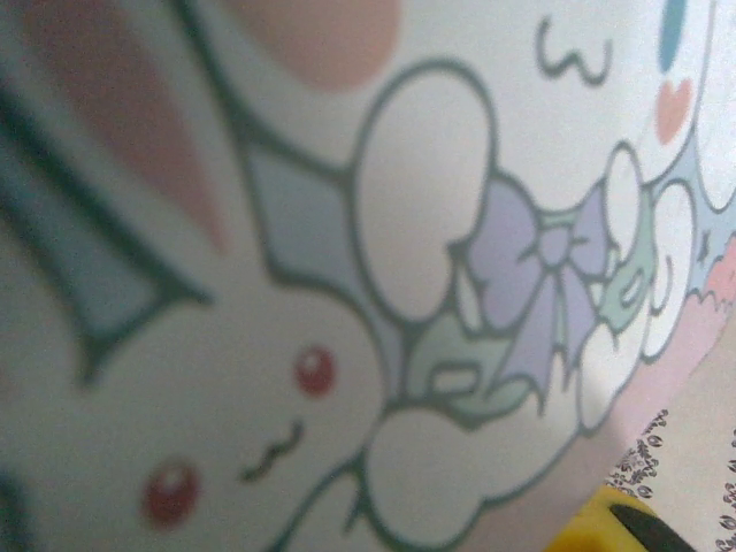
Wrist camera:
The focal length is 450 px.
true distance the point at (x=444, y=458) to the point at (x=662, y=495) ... 0.62m
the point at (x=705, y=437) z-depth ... 0.51m
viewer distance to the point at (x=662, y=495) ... 0.52m
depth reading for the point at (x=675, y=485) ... 0.51m
